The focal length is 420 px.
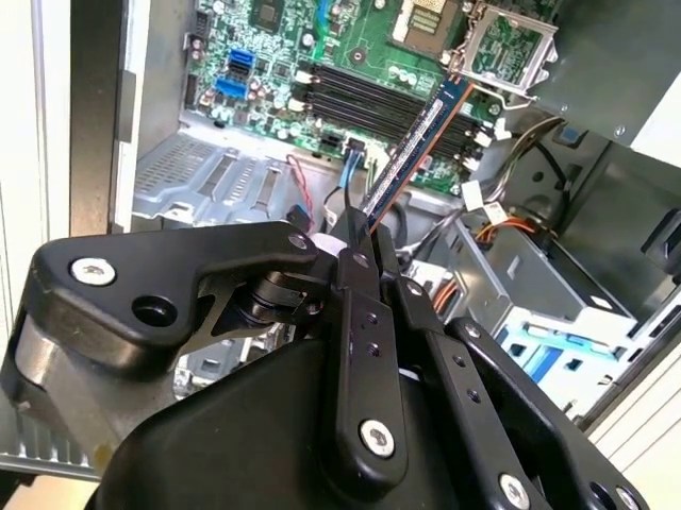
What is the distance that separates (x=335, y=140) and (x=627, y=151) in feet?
0.786

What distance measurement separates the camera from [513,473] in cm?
6.9

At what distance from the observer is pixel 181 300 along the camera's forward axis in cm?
7.2

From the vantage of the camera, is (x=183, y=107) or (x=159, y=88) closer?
(x=159, y=88)

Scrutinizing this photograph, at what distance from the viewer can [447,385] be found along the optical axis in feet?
0.275

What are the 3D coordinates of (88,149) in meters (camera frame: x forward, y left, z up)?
(0.190, 0.114, 0.048)

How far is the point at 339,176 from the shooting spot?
1.217ft

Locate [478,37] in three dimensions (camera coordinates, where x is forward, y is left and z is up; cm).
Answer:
(30.7, -10.2, 15.9)

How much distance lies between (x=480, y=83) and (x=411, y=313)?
272mm

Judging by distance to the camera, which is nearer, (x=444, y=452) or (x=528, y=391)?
(x=444, y=452)

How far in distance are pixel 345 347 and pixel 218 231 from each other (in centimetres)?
4.0

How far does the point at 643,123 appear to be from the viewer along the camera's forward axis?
21.0cm

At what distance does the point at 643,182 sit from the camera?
31.9cm

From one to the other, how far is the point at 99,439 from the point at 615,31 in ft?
1.025

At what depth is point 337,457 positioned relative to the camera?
0.198 feet

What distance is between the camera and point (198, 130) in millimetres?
347

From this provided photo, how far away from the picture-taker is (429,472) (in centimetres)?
7.0

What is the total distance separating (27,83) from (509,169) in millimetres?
333

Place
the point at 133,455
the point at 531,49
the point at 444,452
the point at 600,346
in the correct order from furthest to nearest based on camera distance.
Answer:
the point at 531,49
the point at 600,346
the point at 444,452
the point at 133,455

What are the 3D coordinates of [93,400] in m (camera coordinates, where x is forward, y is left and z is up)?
(0.064, 0.038, -0.022)

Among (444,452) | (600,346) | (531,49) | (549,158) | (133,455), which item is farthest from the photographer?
(549,158)

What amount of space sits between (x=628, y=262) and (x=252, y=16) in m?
0.331

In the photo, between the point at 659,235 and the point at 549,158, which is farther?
the point at 549,158
